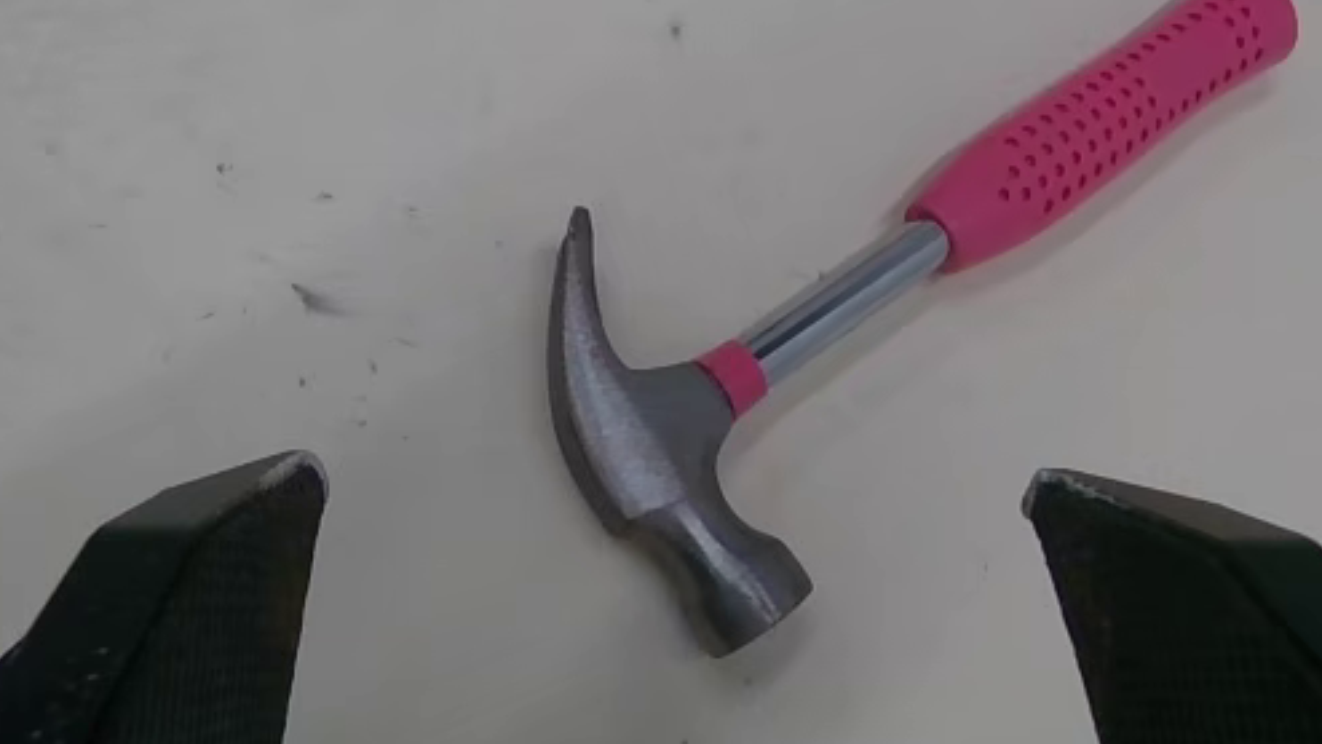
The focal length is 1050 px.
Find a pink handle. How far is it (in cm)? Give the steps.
Location: (1229, 30)
Endpoints: (1075, 73), (1135, 158)
Size in pixels = √((1135 − 1075)² + (158 − 73)²) = 104 px
Actual size ≈ 2.0 cm
Distance from the camera = focal length × actual size ÷ size in pixels = 1050 × 2.0 ÷ 104 = 20.2 cm
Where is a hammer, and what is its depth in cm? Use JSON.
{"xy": [640, 432], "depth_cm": 16.5}
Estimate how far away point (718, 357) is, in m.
0.174
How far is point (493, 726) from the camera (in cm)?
16.3
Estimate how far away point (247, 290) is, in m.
0.175
